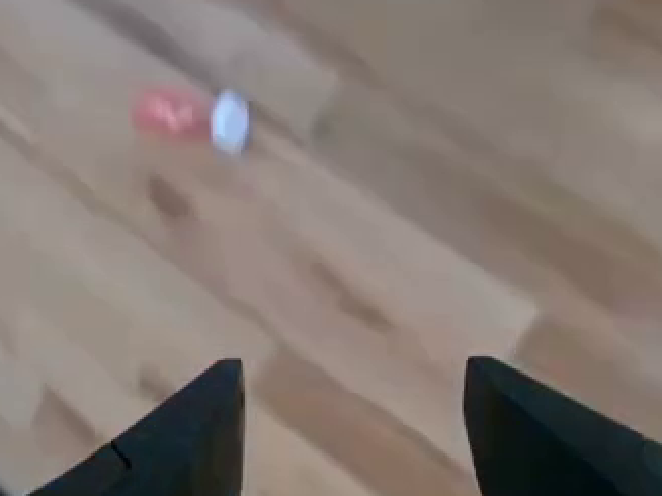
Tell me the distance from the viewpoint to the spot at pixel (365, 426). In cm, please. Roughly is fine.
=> 34 centimeters.
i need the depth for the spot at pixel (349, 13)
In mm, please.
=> 330 millimeters.
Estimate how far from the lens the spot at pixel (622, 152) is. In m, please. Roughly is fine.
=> 0.29 meters.
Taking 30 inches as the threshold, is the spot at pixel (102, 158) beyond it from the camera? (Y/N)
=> N.
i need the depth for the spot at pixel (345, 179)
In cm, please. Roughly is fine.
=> 34 centimeters.
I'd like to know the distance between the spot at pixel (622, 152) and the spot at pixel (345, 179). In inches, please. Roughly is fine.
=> 5 inches.
